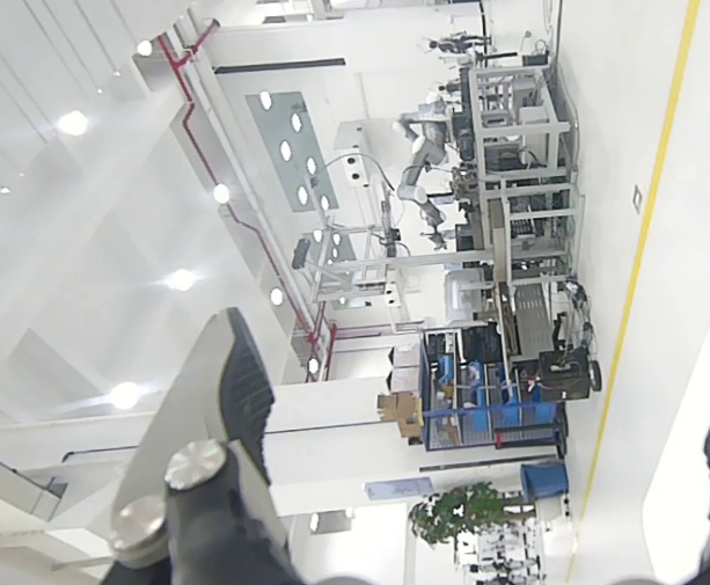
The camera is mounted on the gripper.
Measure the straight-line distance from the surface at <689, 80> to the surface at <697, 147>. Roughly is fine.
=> 1 ft
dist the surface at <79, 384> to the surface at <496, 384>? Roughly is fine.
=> 13 ft
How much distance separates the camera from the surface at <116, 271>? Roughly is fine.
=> 18 ft
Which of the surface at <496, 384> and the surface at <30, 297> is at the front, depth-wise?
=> The surface at <30, 297>
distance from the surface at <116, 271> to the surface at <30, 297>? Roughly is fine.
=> 4 ft
